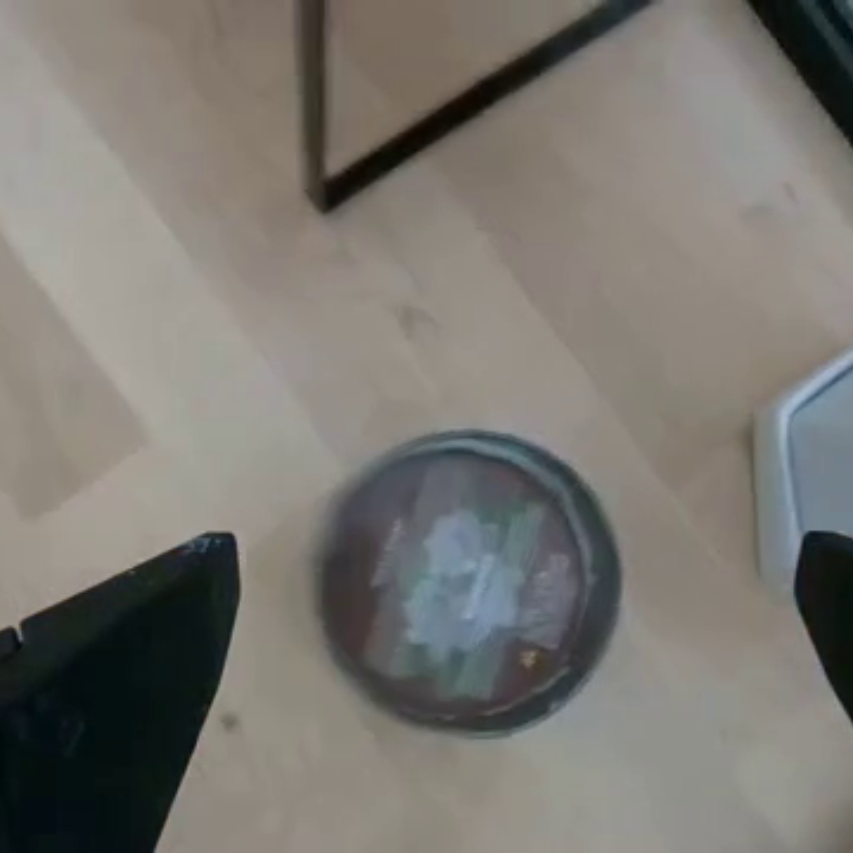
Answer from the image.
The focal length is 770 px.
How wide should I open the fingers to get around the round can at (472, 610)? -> 0.076 meters
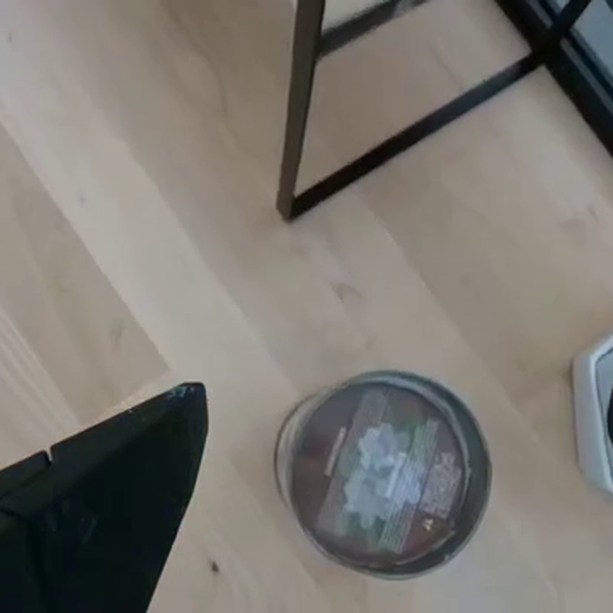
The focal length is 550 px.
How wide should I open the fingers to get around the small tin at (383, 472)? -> 0.075 meters
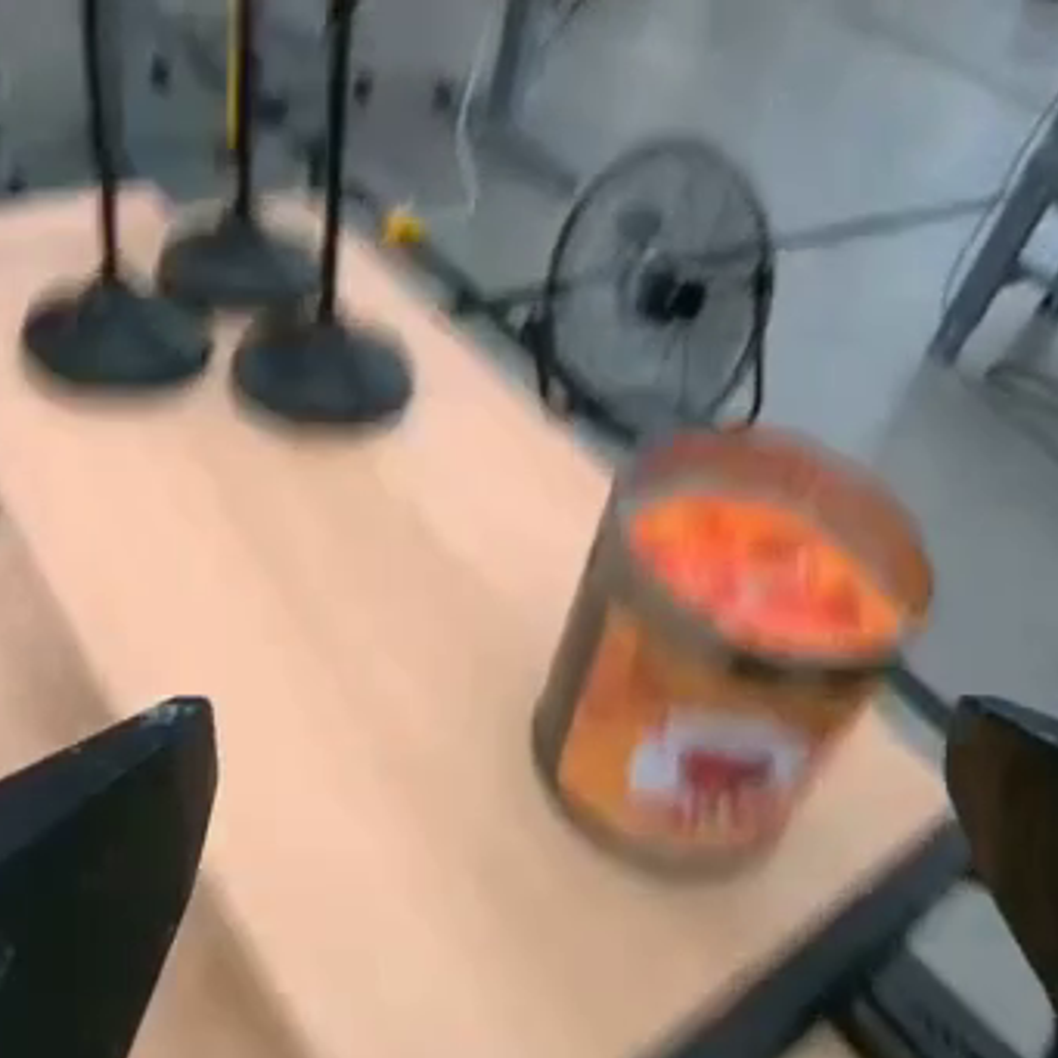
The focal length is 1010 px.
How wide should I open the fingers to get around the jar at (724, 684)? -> 0.067 meters
